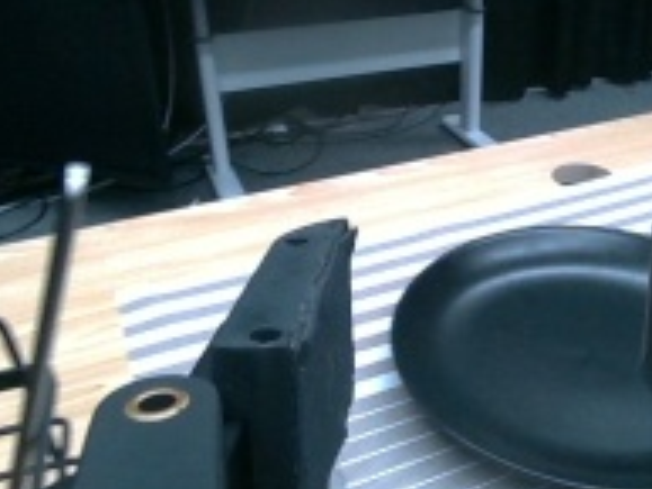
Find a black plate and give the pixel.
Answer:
(542, 345)

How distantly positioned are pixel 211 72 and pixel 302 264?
1780 millimetres

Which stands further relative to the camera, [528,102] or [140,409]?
[528,102]

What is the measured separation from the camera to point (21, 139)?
6.009 ft

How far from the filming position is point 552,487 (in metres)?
0.32

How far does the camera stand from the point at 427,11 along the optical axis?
2.14m

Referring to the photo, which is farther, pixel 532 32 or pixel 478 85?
pixel 532 32

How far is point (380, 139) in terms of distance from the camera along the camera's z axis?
7.101 feet

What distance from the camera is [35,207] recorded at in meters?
1.91

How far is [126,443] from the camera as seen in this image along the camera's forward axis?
0.215ft

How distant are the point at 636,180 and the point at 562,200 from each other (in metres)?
0.07

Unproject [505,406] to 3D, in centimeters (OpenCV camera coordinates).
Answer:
(8.7, 7.9, 34.7)

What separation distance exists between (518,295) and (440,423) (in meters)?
0.13

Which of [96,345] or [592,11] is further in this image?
[592,11]

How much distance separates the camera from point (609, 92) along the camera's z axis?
2.49 metres

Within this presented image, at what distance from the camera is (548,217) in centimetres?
51.4

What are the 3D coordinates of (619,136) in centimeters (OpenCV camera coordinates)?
(26.5, -9.8, 62.9)

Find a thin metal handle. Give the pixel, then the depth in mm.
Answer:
(48, 322), 172 mm

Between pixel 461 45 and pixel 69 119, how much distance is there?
104.5 cm
